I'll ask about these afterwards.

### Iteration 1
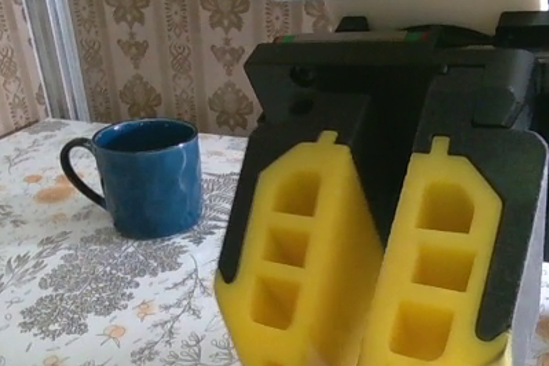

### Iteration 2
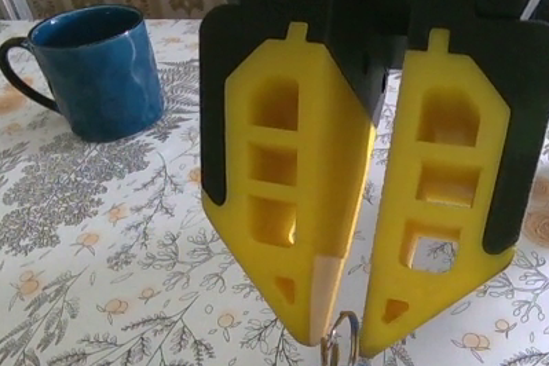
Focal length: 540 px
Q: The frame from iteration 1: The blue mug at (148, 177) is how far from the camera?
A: 0.439 m
